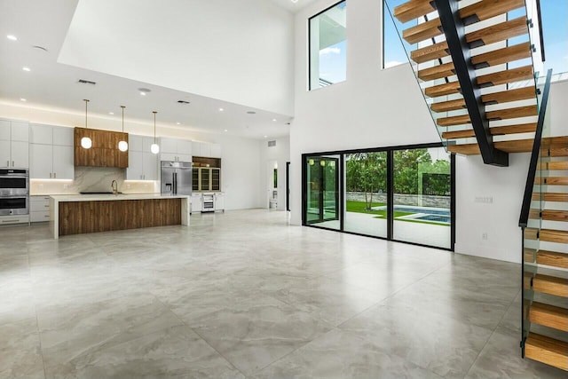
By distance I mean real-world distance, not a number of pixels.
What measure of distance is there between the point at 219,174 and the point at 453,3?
34.1ft

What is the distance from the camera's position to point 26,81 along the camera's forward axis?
236 inches

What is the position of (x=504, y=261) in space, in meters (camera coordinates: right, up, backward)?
(3.65, -1.19, -4.84)

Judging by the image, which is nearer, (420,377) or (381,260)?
(420,377)

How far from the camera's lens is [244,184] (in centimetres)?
1324

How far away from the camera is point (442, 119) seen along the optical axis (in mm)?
4242

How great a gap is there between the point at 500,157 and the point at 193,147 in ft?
31.7

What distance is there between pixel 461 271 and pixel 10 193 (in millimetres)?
10605

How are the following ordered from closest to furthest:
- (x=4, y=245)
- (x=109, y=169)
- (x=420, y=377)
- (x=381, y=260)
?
(x=420, y=377), (x=381, y=260), (x=4, y=245), (x=109, y=169)

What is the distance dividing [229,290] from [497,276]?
363 centimetres

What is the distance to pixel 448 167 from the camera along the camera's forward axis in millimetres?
5566

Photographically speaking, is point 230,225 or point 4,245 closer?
point 4,245

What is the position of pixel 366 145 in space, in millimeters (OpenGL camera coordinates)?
(1920, 1026, -6758)

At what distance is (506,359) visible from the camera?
2135mm

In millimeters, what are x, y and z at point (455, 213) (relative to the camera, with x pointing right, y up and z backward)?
(3196, -446, -5438)

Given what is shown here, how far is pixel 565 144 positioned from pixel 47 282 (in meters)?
6.72

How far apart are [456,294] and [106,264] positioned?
16.0ft

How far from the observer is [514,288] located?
3557mm

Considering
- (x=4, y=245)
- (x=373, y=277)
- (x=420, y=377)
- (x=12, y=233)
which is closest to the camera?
(x=420, y=377)

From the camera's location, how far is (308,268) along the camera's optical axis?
4328 millimetres

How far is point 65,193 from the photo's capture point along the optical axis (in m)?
8.93

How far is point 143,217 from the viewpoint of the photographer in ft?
26.6

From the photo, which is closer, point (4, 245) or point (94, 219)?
point (4, 245)
